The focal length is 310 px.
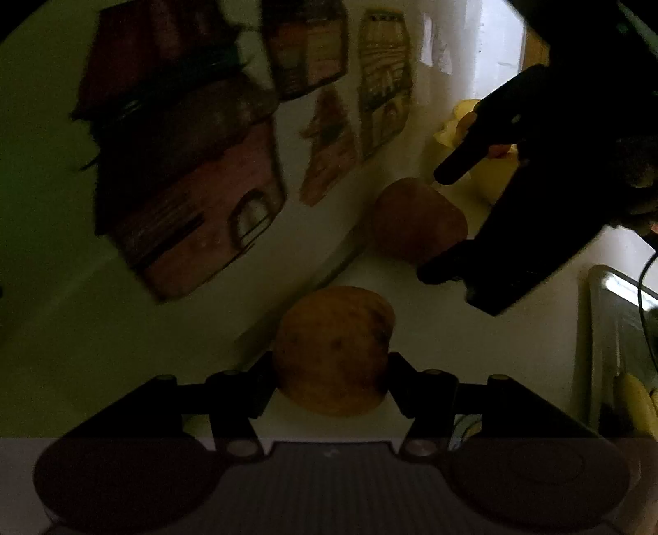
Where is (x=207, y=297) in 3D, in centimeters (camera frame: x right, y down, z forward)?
(-5.2, 0.5, 12.3)

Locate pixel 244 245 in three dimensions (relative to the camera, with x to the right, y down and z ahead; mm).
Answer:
(-37, -17, 128)

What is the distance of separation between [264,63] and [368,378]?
12.9 cm

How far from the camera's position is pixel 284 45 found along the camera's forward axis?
9.1cm

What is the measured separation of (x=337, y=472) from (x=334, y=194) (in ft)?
0.467

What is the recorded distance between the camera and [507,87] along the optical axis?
0.139m

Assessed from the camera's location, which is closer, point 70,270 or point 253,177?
point 70,270

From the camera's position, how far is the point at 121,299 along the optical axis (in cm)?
9.0

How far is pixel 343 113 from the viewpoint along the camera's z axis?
0.139 m

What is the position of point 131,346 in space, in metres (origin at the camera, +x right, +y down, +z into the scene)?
(-0.077, 0.024, 0.098)

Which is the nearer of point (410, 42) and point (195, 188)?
point (195, 188)

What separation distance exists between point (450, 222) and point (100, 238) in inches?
7.83

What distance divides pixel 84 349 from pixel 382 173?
0.666 feet

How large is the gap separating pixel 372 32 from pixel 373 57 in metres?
0.016

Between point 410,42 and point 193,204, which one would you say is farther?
point 410,42

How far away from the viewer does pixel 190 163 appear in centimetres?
9.0

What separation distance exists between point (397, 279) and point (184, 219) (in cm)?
16.2

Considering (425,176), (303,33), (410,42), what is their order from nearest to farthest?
(303,33), (410,42), (425,176)

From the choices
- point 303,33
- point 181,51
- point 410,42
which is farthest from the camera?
point 410,42

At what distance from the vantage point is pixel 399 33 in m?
0.147

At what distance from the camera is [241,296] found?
0.455 ft

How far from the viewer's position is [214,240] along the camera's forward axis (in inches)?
4.47

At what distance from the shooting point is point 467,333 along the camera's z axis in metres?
0.191
